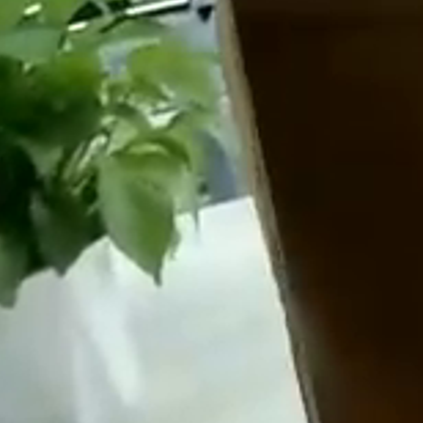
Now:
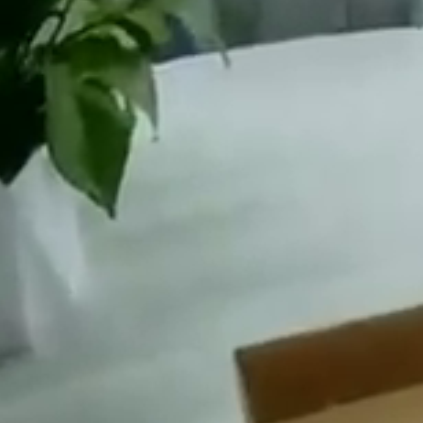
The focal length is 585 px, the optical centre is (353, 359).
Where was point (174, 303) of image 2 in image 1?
[222, 399]
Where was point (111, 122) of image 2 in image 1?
[157, 208]
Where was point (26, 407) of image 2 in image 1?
out of view
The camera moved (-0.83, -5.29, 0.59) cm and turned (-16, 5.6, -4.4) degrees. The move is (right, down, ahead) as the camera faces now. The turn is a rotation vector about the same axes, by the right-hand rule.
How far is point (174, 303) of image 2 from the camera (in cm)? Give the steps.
Same point in image 1: (222, 399)
Lens distortion: too large to triangulate
Estimated depth ≈ 37.6 cm
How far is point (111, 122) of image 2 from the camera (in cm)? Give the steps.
Same point in image 1: (157, 208)
Lens distortion: too large to triangulate
Estimated depth ≈ 21.5 cm
